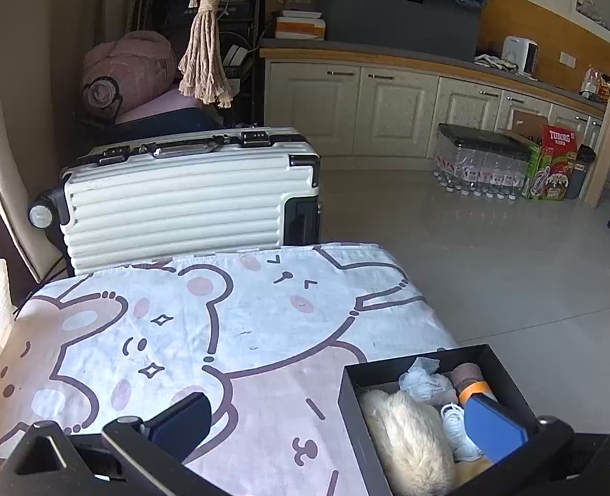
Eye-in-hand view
Behind the spot at pixel x=543, y=311, at a greater camera distance, sits the spot at pixel x=556, y=273, by 171 mm.
The depth of the spot at pixel x=118, y=138 is 777 mm.
Measured in 3D, the distance from the spot at pixel x=300, y=127 to the spot at pixel x=118, y=138 is 841 mm.
The distance from the camera to the spot at pixel x=444, y=7 is 1440 mm.
The distance separating the spot at pixel x=556, y=273 and the spot at pixel x=405, y=118 is roughly 880 mm.
